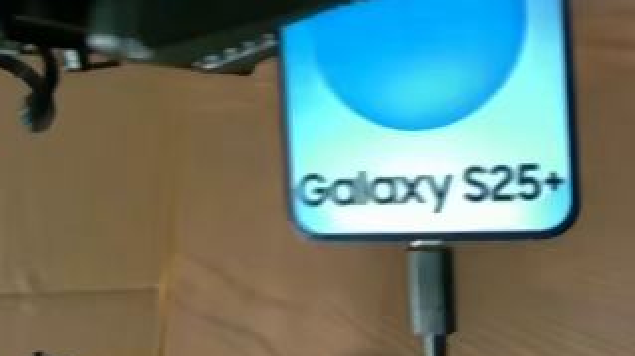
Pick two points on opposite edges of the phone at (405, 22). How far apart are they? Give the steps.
Physical span ≈ 7.1 cm
Edge pixels: (286, 28), (566, 14)
Apparent span = √((566 - 286)² + (28 - 14)²) = 280 px
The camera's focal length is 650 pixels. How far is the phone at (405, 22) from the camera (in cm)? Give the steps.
Distance from the camera = focal length · physical span / apparent span = 650 · 7.1 / 280 = 16.5 cm
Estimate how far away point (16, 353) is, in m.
0.838
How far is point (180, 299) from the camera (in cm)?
88.0
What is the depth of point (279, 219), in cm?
62.2
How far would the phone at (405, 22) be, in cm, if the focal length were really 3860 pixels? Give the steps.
Distance from the camera = focal length · physical span / apparent span = 3860 · 7.1 / 280 = 97.9 cm
